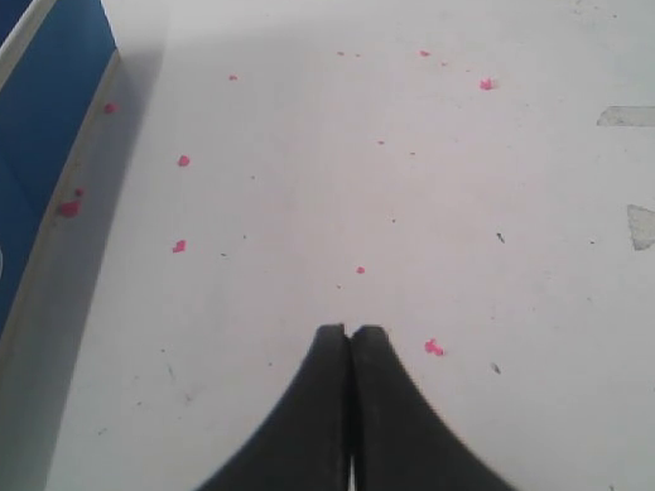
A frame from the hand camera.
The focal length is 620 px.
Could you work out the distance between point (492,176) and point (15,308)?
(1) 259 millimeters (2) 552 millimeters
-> 1
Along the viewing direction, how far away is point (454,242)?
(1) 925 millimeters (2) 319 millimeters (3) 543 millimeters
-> 2
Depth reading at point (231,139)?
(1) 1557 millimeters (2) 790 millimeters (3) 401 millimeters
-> 3
